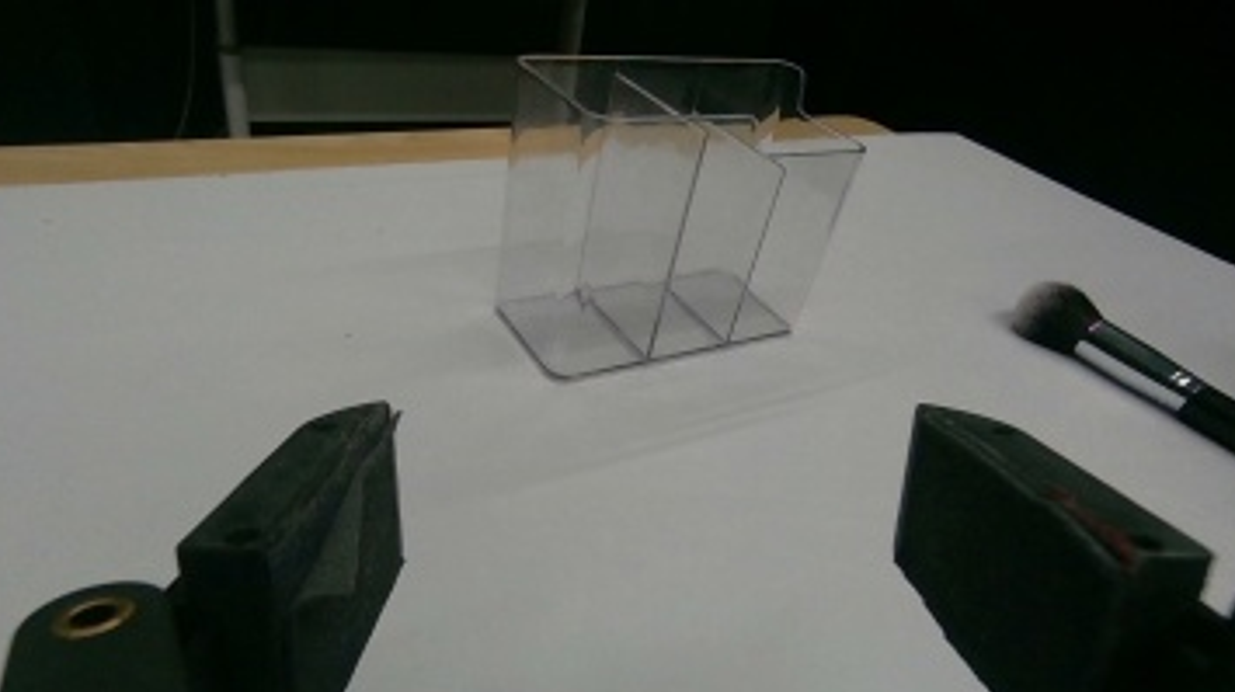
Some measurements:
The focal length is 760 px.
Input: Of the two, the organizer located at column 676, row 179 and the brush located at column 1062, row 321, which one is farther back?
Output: brush
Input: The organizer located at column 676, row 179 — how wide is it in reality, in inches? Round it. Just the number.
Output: 5
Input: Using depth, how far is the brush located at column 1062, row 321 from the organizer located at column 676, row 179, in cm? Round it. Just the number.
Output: 23
